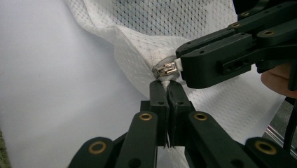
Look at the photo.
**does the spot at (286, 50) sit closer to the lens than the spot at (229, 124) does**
yes

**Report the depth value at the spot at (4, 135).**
11.0 centimetres

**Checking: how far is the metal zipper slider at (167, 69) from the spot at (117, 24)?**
15.6 centimetres

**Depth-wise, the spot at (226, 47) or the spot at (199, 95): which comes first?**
the spot at (226, 47)

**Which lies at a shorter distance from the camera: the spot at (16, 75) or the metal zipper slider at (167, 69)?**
the metal zipper slider at (167, 69)

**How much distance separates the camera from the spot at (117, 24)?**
21.4 centimetres

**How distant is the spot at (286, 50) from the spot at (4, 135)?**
18.7 centimetres

